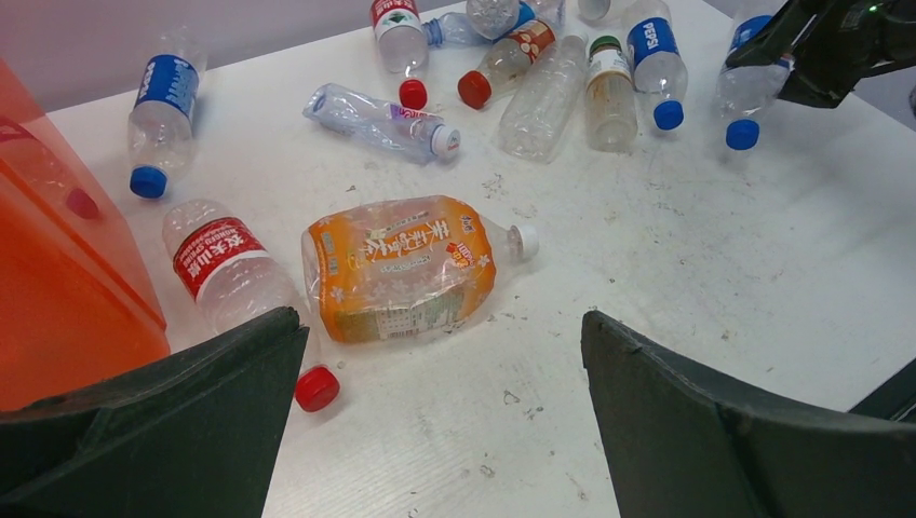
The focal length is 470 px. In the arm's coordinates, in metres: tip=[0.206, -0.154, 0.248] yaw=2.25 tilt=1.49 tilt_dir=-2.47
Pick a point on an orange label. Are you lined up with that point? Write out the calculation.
Orange label: pixel (402, 250)
Spot straight below the gripper: (434, 470)
Error right in the image ≈ -0.033 m
Error up in the image ≈ 0.152 m
Image right, in the arm's axes = (cos(yaw), sin(yaw)) = (cos(2.25), sin(2.25)) = (-0.628, 0.778)
Image up, in the arm's axes = (-sin(yaw), cos(yaw)) = (-0.778, -0.628)
Move = error right × image right + error up × image up = -0.033 × (-0.628, 0.778) + 0.152 × (-0.778, -0.628) = (-0.098, -0.121) m
New position = tip + move = (0.206, -0.154) + (-0.098, -0.121) = (0.108, -0.275) m
Distance to move = √((-0.098)² + (-0.121)²) = 0.156 m
Lined up (within 0.02 m)? 0.156 ≥ 0.02, so no
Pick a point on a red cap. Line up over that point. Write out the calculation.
Red cap: pixel (315, 385)
Spot straight below the gripper: (434, 470)
Error right in the image ≈ -0.088 m
Error up in the image ≈ 0.047 m
Image right, in the arm's axes = (cos(yaw), sin(yaw)) = (cos(2.25), sin(2.25)) = (-0.628, 0.778)
Image up, in the arm's axes = (-sin(yaw), cos(yaw)) = (-0.778, -0.628)
Move = error right × image right + error up × image up = -0.088 × (-0.628, 0.778) + 0.047 × (-0.778, -0.628) = (0.019, -0.098) m
New position = tip + move = (0.206, -0.154) + (0.019, -0.098) = (0.225, -0.252) m
Distance to move = √(0.019² + (-0.098)²) = 0.100 m
Lined up to begin with (within 0.02 m)? 0.100 ≥ 0.02, so no
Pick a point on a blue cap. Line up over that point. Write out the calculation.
Blue cap: pixel (147, 177)
Spot straight below the gripper: (434, 470)
Error right in the image ≈ -0.292 m
Error up in the image ≈ 0.254 m
Image right, in the arm's axes = (cos(yaw), sin(yaw)) = (cos(2.25), sin(2.25)) = (-0.628, 0.778)
Image up, in the arm's axes = (-sin(yaw), cos(yaw)) = (-0.778, -0.628)
Move = error right × image right + error up × image up = -0.292 × (-0.628, 0.778) + 0.254 × (-0.778, -0.628) = (-0.014, -0.387) m
New position = tip + move = (0.206, -0.154) + (-0.014, -0.387) = (0.192, -0.541) m
Distance to move = √((-0.014)² + (-0.387)²) = 0.387 m
Lined up to begin with (within 0.02 m)? 0.387 ≥ 0.02, so no
